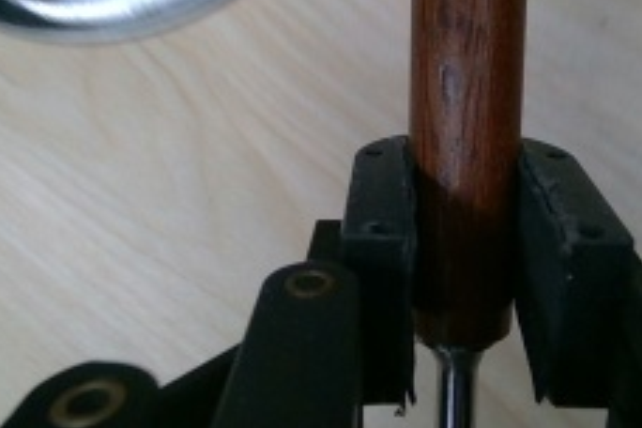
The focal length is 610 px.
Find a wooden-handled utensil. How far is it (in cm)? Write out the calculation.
Position in the image: (471, 15)
Edges: (410, 136), (519, 140)
Size in pixels = sqrt((519 - 410)^2 + (140 - 136)^2) = 109 px
Actual size ≈ 1.6 cm
Depth = focal length * actual size / size in pixels = 610 * 1.6 / 109 = 9.0 cm
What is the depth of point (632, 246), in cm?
7.1
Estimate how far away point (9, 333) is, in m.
0.155
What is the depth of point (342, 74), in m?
0.160
